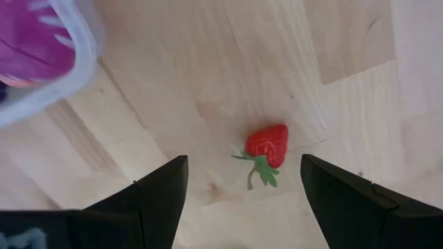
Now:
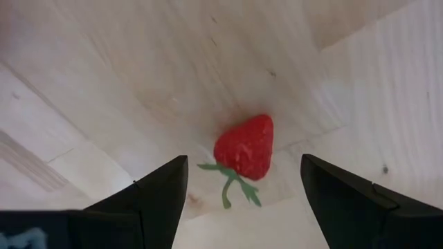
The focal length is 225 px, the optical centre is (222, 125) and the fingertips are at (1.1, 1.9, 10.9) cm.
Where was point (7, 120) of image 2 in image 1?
[88, 107]
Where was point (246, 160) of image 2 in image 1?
[272, 152]
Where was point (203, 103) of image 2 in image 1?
[241, 111]
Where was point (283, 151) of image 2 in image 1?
[291, 152]
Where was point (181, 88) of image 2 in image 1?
[227, 98]
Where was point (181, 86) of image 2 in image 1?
[227, 97]
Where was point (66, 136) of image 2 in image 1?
[128, 125]
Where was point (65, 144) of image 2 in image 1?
[125, 131]
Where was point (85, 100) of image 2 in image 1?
[154, 99]
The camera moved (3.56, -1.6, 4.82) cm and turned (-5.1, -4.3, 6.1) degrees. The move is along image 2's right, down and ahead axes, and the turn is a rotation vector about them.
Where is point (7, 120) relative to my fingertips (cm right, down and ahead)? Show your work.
In image 1: (88, 107)
Lens distortion: small
With the camera's turn undone = (88, 107) rotated by (5.1, 4.3, -6.1) degrees = (107, 101)
Disparity in x = 107 - 7 = 100 px
Pixels from centre = 107 - 222 = -115 px
Depth = (focal length × move right - pixels from centre × move ahead) / disparity = (225 × 3.56 - (-115) × 4.82) / 100 = (801 - (-554.3)) / 100 = 1355.3 / 100 = 13.6 cm
Right of the camera ≈ -13.2 cm
Down from the camera ≈ -0.3 cm
Offset = (right, down, depth) - fingertips = (-13.2, -0.3, 13.6) - (1.1, 1.9, 10.9) = (-14.3, -2.2, 2.7) cm
Between the fingers? no
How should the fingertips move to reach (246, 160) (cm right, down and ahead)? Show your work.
In image 1: (272, 152)
Lens distortion: small
With the camera's turn undone = (272, 152) rotated by (5.1, 4.3, -6.1) degrees = (291, 126)
Disparity in x = 291 - 246 = 45 px
Pixels from centre = 291 - 222 = 69 px
Depth = (focal length × move right - pixels from centre × move ahead) / disparity = (225 × 3.56 - 69 × 4.82) / 45 = (801 - 332.58) / 45 = 468.42 / 45 = 10.4 cm
Right of the camera = (x - centre x) × depth / focal length = (246 - 222) × 10.4 / 225 = 1.1 cm
Down from the camera = (y - centre y) × depth / focal length = (160 - 125) × 10.4 / 225 = 1.6 cm
Offset = (right, down, depth) - fingertips = (1.1, 1.6, 10.4) - (1.1, 1.9, 10.9) = (0.0, -0.3, -0.5) cm
Between the fingers? yes
